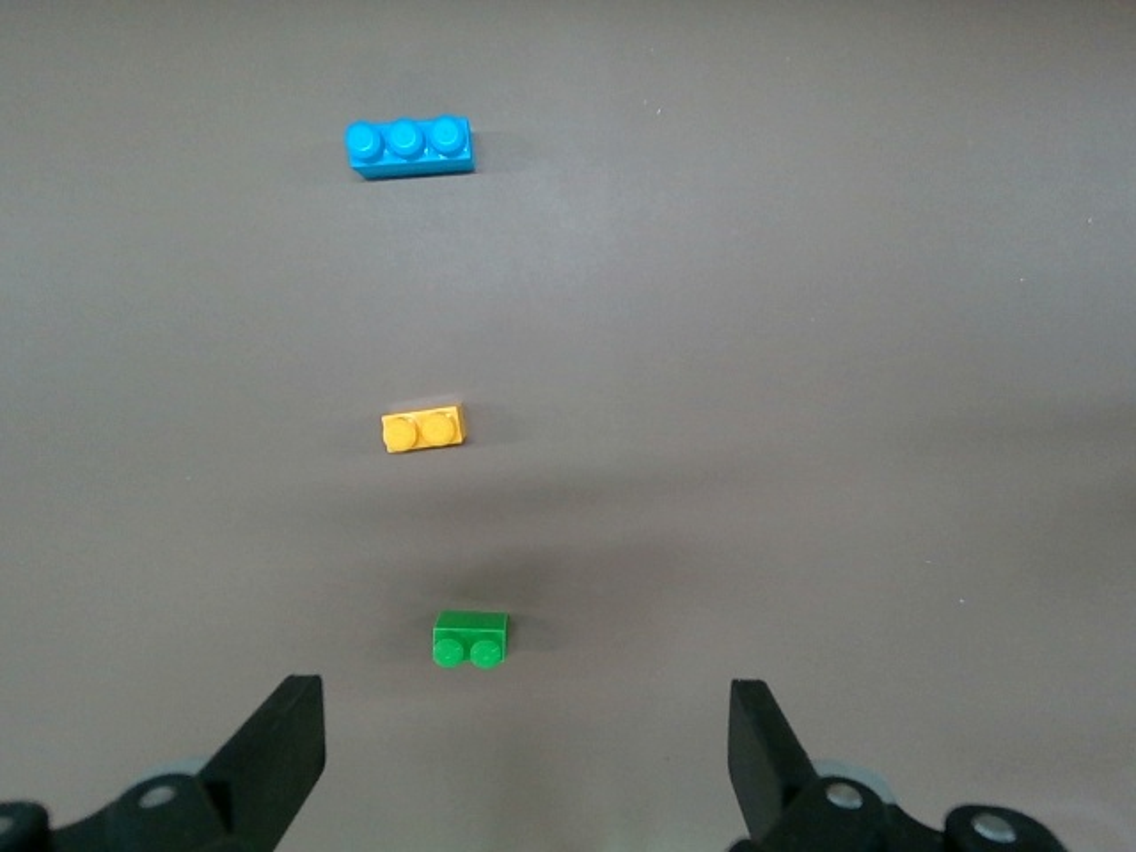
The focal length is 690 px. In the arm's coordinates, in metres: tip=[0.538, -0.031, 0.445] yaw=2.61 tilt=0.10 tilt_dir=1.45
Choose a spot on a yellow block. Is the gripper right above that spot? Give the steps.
Yellow block: at (435, 426)
Going straight down, the gripper lands at: (540, 412)
Gap right in the image ~ -0.085 m
Gap up in the image ~ -0.003 m
Image right, in the arm's axes = (cos(yaw), sin(yaw)) = (cos(2.61), sin(2.61)) = (-0.862, 0.507)
Image up, in the arm's axes = (-sin(yaw), cos(yaw)) = (-0.507, -0.862)
Move = gap right * image right + gap up * image up = -0.085 * (-0.862, 0.507) + (-0.003) * (-0.507, -0.862) = (0.075, -0.041) m
Goal = tip + move = (0.538, -0.031) + (0.075, -0.041) = (0.613, -0.072) m
Distance to move = sqrt(0.075**2 + (-0.041)**2) = 0.085 m
Lined up (within 0.02 m)? 0.085 >= 0.02, so no
